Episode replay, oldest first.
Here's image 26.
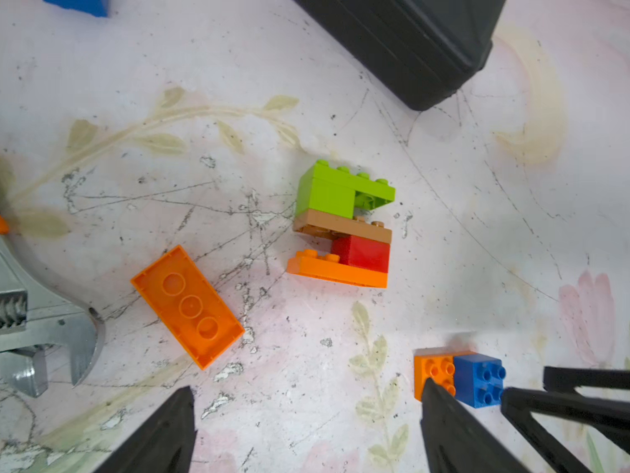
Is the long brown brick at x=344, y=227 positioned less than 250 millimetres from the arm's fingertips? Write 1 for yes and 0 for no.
1

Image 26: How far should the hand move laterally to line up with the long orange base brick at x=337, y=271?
Right by 18 millimetres.

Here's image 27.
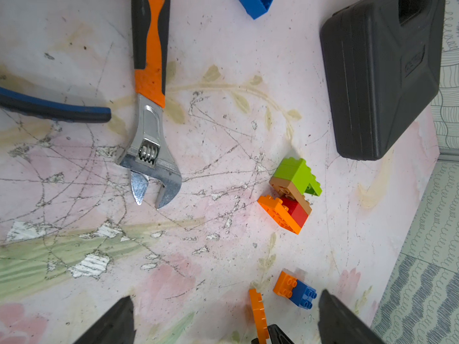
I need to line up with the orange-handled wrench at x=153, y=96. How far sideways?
Left by 59 millimetres.

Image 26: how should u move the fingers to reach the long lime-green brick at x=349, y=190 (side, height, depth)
Right by 26 millimetres, then up by 33 millimetres, then forward by 120 millimetres.

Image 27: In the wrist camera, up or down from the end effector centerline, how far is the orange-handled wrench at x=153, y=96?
Up by 71 millimetres.

